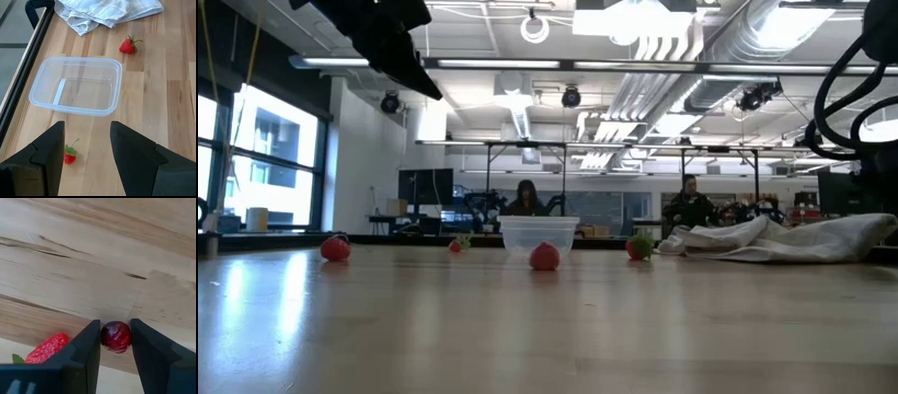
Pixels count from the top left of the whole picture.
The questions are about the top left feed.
1. Is the tool tip left of the strawberry at (71, 156)? Reply YES or NO.
NO
2. Looking through the wrist camera, do I go up or down to face the strawberry at (71, 156) head-on?
Down
3. How far must you still advance to be level with the strawberry at (71, 156) in centimeters? Roughly is fine.
About 16 cm
